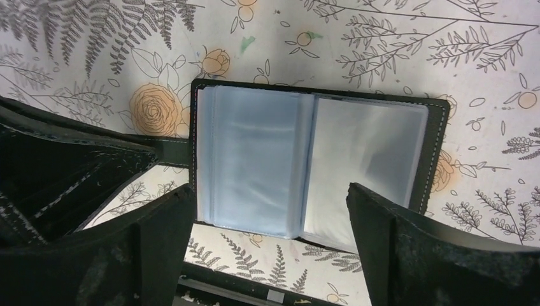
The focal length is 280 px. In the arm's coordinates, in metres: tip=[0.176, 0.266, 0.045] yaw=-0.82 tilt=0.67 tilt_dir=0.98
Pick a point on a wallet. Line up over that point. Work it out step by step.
Wallet: at (287, 141)
Spot straight below the gripper: (279, 175)
Error right in the image ≈ 0.004 m
Error up in the image ≈ 0.022 m
Image right, in the arm's axes = (cos(yaw), sin(yaw)) = (cos(-0.82), sin(-0.82)) = (0.682, -0.731)
Image up, in the arm's axes = (-sin(yaw), cos(yaw)) = (0.731, 0.682)
Move = error right × image right + error up × image up = 0.004 × (0.682, -0.731) + 0.022 × (0.731, 0.682) = (0.019, 0.012) m
Goal = tip + move = (0.176, 0.266) + (0.019, 0.012) = (0.195, 0.278) m
Length of the move = √(0.019² + 0.012²) = 0.022 m
Lined up already (within 0.02 m)? 0.022 ≥ 0.02, so no
